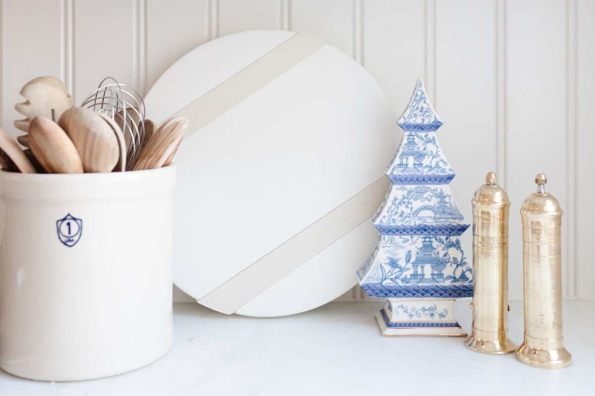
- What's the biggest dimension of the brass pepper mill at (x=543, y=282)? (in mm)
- about 197 millimetres
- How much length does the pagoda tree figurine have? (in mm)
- about 287 millimetres
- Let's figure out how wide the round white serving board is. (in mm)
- about 341 millimetres
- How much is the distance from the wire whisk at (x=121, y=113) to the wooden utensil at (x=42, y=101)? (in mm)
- about 115 millimetres
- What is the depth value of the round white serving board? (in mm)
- about 1018 millimetres
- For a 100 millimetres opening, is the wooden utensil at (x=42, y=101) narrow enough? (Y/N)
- Y
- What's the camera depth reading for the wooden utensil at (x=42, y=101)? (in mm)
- about 873 millimetres
